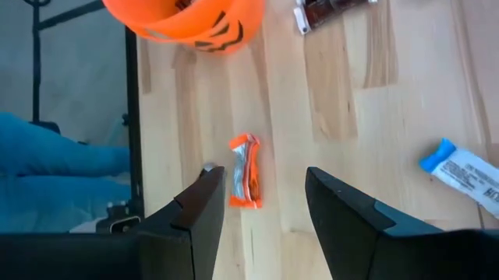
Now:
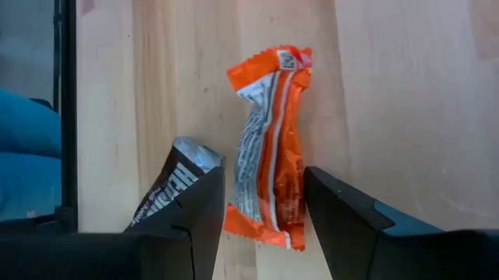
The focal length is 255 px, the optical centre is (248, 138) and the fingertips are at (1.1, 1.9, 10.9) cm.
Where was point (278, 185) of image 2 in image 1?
[250, 184]
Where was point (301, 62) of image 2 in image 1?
[255, 140]
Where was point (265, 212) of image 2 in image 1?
[245, 194]
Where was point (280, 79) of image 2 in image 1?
[248, 145]
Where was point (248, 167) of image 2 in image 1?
[238, 177]
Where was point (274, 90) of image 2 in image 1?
[246, 149]
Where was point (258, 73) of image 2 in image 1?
[240, 142]
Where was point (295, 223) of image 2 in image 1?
[257, 197]
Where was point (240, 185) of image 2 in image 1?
[236, 184]
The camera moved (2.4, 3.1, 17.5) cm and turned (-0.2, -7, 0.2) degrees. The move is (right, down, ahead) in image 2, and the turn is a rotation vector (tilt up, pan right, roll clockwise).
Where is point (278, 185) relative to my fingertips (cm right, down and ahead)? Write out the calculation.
Match in image 1: (250, 184)
Lens distortion: small
Without the rotation = (250, 184) rotated by (0.2, 7, -0.2) degrees = (281, 183)
Disparity in x = 281 − 278 = 3 px, too small to triangulate
Estimated depth ≈ 9.6 cm
Right of the camera = (x − centre x) × depth ÷ focal length = (278 − 248) × 9.6 ÷ 255 = 1.1 cm
Down from the camera = (y − centre y) × depth ÷ focal length = (185 − 138) × 9.6 ÷ 255 = 1.8 cm
From the fingertips = (right, down, depth) − fingertips = (1.1, 1.8, 9.6) − (1.1, 1.9, 10.9) = (0.0, -0.1, -1.3) cm
Between the fingers? yes
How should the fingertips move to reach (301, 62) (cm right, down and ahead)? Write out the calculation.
Match in image 1: (255, 140)
Lens distortion: small
Without the rotation = (255, 140) rotated by (0.2, 7, -0.2) degrees = (286, 139)
Disparity in y = 139 − 62 = 77 px
Pixels from centre = 139 − 138 = 1 px
Depth = (focal length × move down − pixels from centre × move ahead) ÷ disparity = (255 × 3.1 − 1 × 17.5) ÷ 77 = (790.5 − 17.5) ÷ 77 = 773 ÷ 77 = 10.0 cm
Right of the camera = (x − centre x) × depth ÷ focal length = (301 − 248) × 10.0 ÷ 255 = 2.1 cm
Down from the camera = (y − centre y) × depth ÷ focal length = (62 − 138) × 10.0 ÷ 255 = -3.0 cm
From the fingertips = (right, down, depth) − fingertips = (2.1, -3.0, 10.0) − (1.1, 1.9, 10.9) = (1.0, -4.9, -0.9) cm
Between the fingers? no
